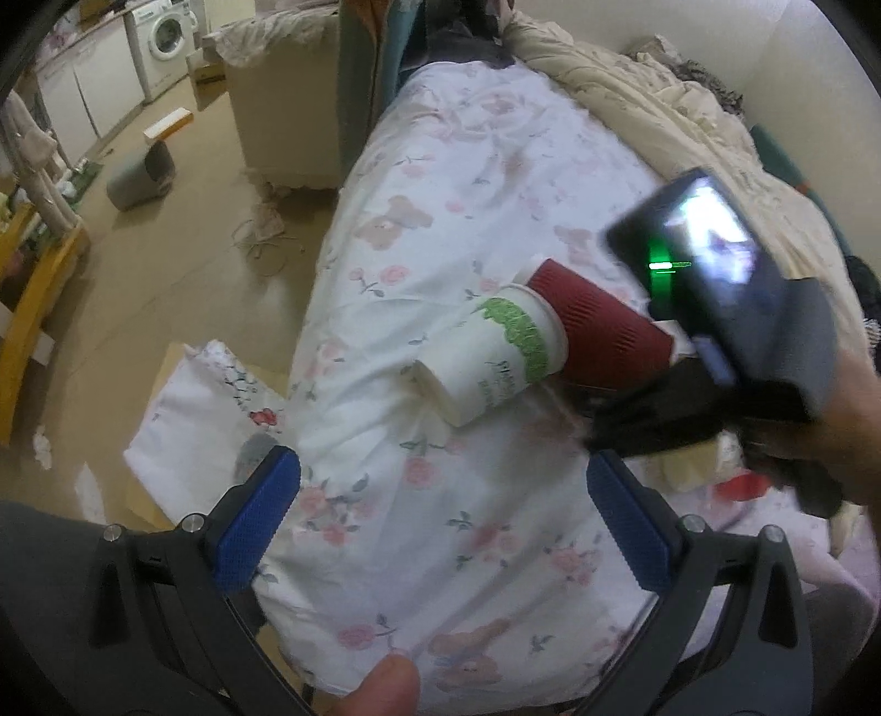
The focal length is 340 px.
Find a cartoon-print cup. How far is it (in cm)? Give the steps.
Position in the image: (509, 344)
Edges: (464, 319), (517, 392)
Span in pixels = sqrt((517 - 464)^2 + (392 - 319)^2) = 90 px
Physical span: about 5.6 cm
Distance = focal length * physical span / span in pixels = 340 * 5.6 / 90 = 21.2 cm
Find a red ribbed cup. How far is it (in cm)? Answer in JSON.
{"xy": [616, 349], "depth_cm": 20.9}
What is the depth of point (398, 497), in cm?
18.5
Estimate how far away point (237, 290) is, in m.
0.745
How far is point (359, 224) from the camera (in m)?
0.279
